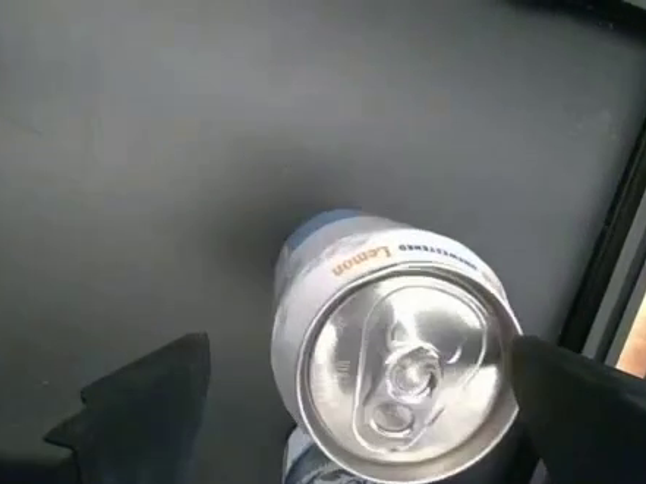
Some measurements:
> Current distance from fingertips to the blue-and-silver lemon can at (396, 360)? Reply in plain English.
The distance from the fingertips to the blue-and-silver lemon can at (396, 360) is 0.9 cm.
